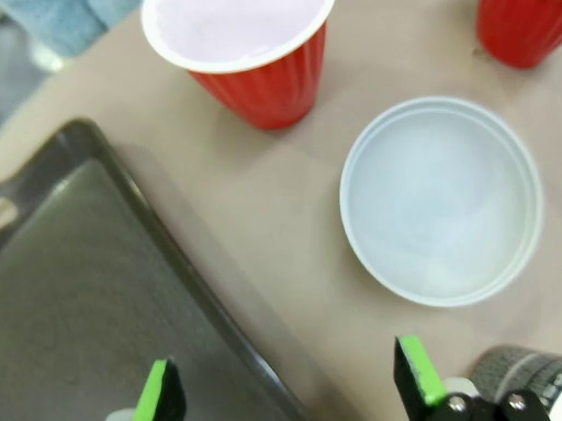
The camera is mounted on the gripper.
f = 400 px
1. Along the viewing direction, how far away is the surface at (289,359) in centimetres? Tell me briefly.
The distance between the lens and the surface at (289,359) is 22.9cm.
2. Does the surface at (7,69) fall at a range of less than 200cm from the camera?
yep
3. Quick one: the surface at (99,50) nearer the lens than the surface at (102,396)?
nope
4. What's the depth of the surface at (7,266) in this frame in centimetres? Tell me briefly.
The depth of the surface at (7,266) is 24.5cm.
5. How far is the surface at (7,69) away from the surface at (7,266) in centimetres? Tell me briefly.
A string stretched from the surface at (7,69) to the surface at (7,266) would measure 130.5cm.
